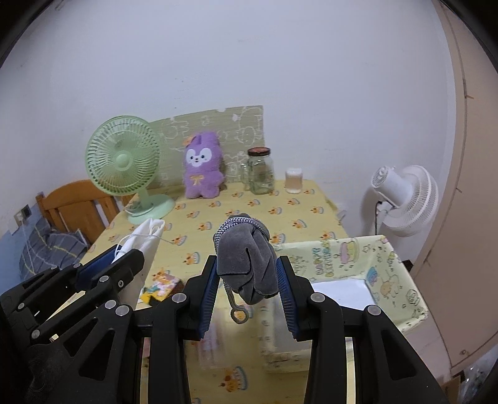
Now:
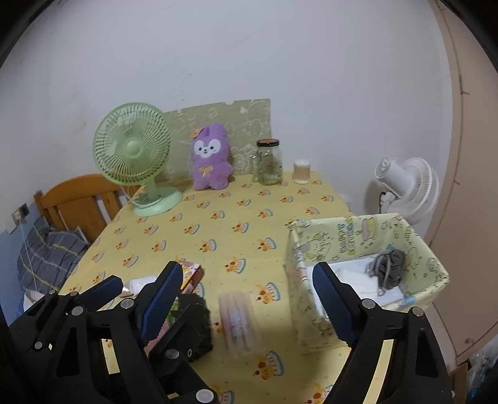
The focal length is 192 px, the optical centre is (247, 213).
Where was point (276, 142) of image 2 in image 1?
[267, 151]
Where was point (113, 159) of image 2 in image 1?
[105, 171]
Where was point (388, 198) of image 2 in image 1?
[385, 207]
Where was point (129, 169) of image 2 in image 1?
[120, 181]
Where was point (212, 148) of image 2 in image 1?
[203, 157]
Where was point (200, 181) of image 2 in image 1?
[192, 190]
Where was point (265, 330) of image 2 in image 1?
[235, 346]
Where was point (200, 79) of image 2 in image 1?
[192, 86]
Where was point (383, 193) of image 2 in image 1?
[380, 203]
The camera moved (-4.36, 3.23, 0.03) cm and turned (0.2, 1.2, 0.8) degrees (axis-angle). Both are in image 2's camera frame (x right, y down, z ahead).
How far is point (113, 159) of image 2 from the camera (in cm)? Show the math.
Match in image 1: (105, 171)
Lens distortion: too large to triangulate
Depth by eye ≈ 37.1 cm
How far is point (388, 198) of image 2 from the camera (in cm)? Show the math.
Match in image 1: (385, 207)
Lens distortion: too large to triangulate
Depth by eye ≈ 59.3 cm
